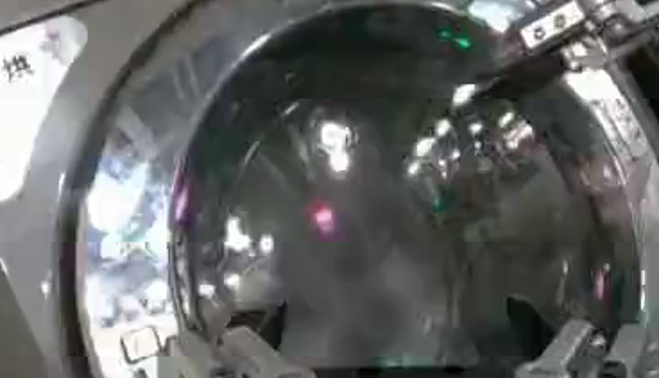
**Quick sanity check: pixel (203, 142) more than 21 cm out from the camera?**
yes

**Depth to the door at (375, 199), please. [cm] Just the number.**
51.0

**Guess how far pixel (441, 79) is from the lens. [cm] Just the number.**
52.7

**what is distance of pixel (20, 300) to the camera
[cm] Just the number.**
44.0

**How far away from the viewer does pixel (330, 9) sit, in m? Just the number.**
0.492

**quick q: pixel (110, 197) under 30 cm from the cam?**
no

